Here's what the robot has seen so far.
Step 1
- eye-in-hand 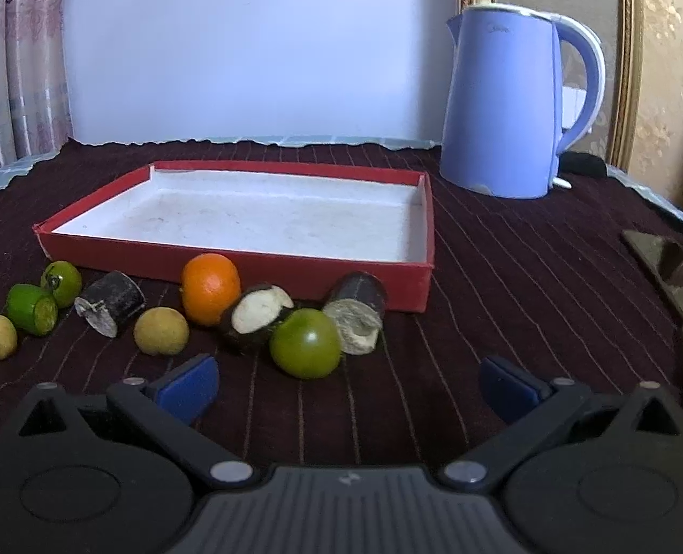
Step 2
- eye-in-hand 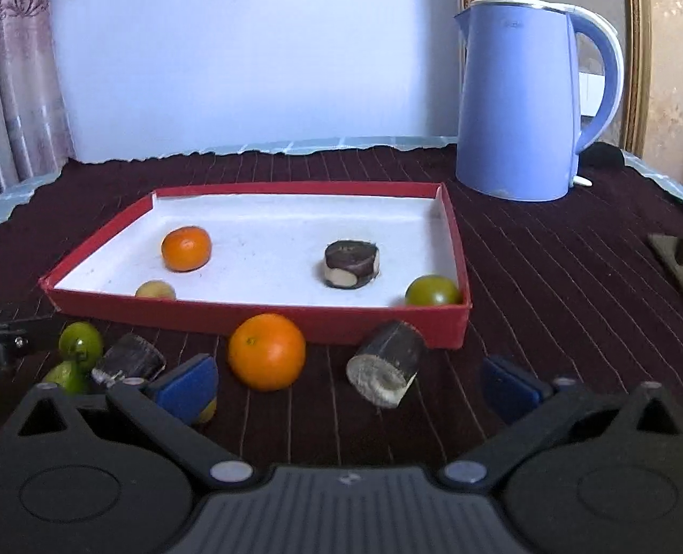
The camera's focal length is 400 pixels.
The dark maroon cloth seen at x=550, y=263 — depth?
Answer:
298 millimeters
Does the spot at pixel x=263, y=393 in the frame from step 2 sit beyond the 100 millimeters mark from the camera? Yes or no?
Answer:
Yes
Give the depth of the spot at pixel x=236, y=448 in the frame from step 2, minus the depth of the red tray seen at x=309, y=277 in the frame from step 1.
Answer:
-61 millimeters
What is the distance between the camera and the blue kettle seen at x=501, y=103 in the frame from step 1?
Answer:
399 millimeters
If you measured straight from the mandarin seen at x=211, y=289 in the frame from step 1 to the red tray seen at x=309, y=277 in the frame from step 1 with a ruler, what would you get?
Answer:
60 millimeters
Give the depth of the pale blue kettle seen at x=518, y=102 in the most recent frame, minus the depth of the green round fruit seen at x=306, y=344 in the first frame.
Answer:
191 millimeters
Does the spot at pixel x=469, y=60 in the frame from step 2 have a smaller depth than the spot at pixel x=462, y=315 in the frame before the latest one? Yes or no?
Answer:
No
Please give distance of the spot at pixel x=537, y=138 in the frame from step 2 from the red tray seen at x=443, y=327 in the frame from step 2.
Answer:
291 millimeters
